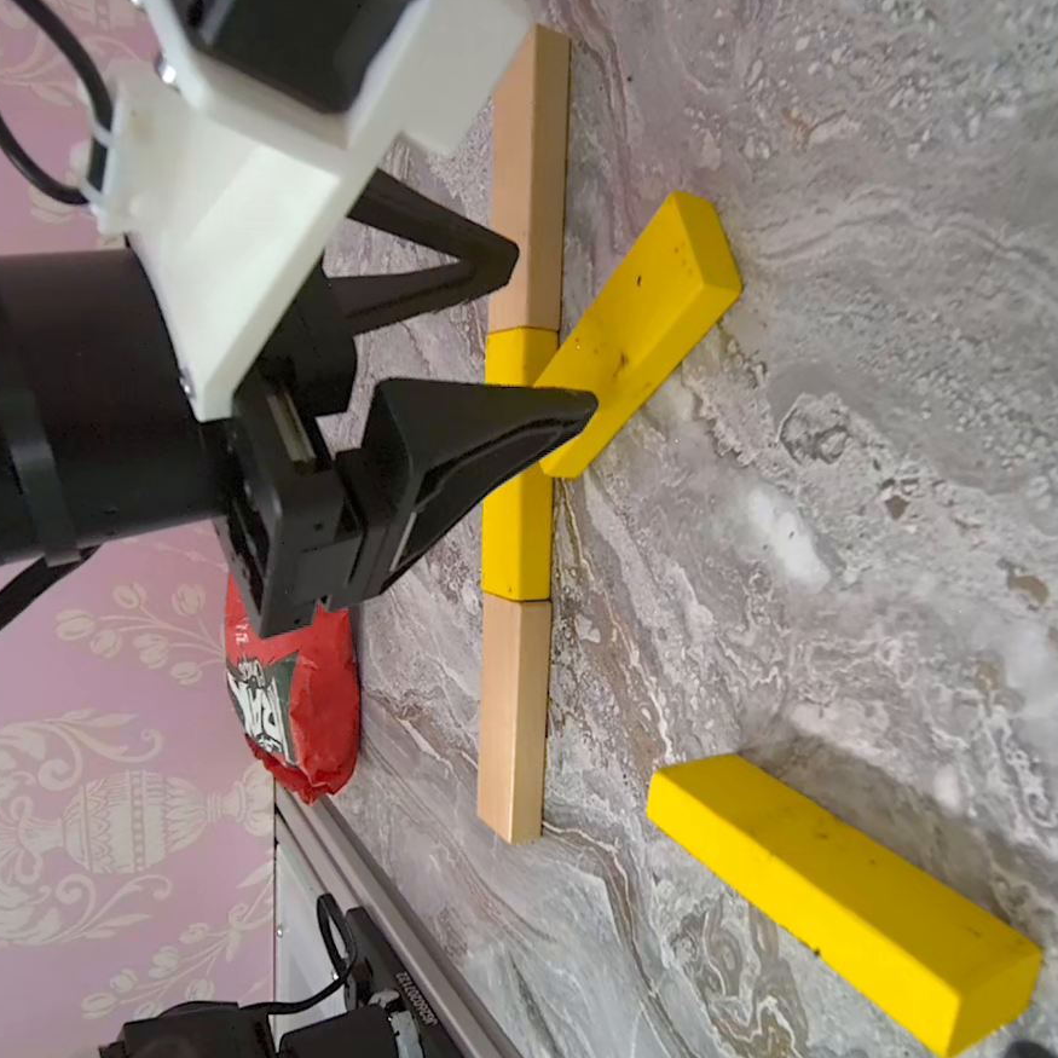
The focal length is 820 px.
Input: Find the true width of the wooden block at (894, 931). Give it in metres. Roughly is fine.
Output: 0.03
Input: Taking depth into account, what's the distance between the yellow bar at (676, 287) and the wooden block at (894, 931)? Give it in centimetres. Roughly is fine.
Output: 16
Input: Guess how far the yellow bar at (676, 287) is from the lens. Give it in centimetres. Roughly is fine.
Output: 22
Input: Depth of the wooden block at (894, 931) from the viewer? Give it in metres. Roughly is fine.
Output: 0.16
